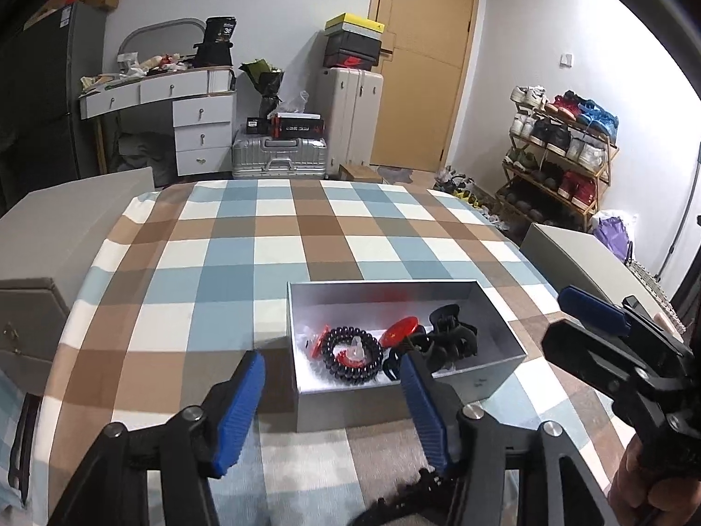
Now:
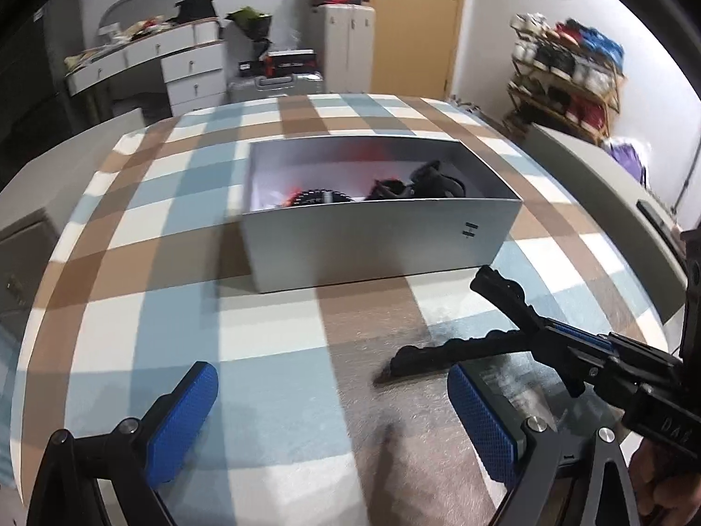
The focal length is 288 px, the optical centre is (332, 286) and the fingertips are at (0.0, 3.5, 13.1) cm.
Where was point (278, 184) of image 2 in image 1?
[310, 319]
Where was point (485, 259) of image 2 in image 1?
[487, 393]
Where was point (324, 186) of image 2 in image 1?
[352, 323]
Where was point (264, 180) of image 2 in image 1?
[298, 315]
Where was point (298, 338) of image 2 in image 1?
[333, 475]
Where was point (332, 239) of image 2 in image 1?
[371, 402]
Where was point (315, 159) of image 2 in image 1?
[345, 299]
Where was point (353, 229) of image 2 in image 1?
[386, 398]
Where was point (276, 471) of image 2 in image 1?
out of view
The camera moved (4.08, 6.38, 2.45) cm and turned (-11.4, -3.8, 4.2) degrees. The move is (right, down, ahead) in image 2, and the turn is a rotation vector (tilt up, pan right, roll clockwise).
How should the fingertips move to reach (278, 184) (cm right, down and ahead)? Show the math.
Same point in image 1: (310, 319)
Lens distortion: too large to triangulate
Depth ≈ 22.4 cm
Right of the camera ≈ -4.5 cm
Down from the camera ≈ -8.5 cm
From the fingertips = (right, down, depth) - fingertips = (-4.5, -8.5, 22.4) - (0.0, 3.5, 13.1) = (-4.5, -12.0, 9.3) cm
If I closed now, would that point be between the fingertips? no
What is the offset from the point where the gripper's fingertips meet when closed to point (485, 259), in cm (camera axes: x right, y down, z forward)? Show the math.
Same point in image 1: (487, 393)
Lens distortion: too large to triangulate
Depth ≈ 20.1 cm
Right of the camera ≈ 11.9 cm
Down from the camera ≈ -2.1 cm
From the fingertips = (right, down, depth) - fingertips = (11.9, -2.1, 20.1) - (0.0, 3.5, 13.1) = (11.9, -5.6, 7.0) cm
If I closed now, would that point be between the fingertips? no
